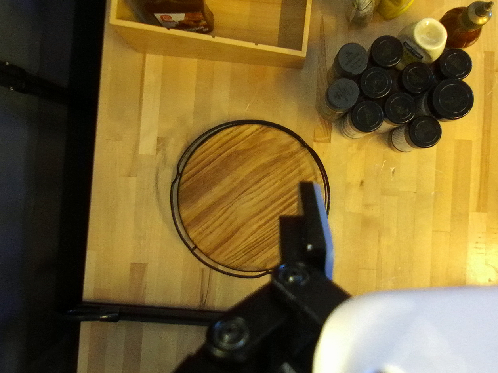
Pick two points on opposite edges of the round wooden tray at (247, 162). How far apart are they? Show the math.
True size: about 24.5 cm
Opposite edges: (189, 249), (299, 137)
Size in the image = sqrt((299 - 189)^2 + (249 - 137)^2) = 157 px
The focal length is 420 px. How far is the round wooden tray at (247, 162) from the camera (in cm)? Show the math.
Depth = focal length * true size / size in the image = 420 * 24.5 / 157 = 65.5 cm
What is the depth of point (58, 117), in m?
0.83
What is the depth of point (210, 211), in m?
0.65
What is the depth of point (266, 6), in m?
0.67
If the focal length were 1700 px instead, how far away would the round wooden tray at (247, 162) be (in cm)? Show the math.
Depth = focal length * true size / size in the image = 1700 * 24.5 / 157 = 265.3 cm
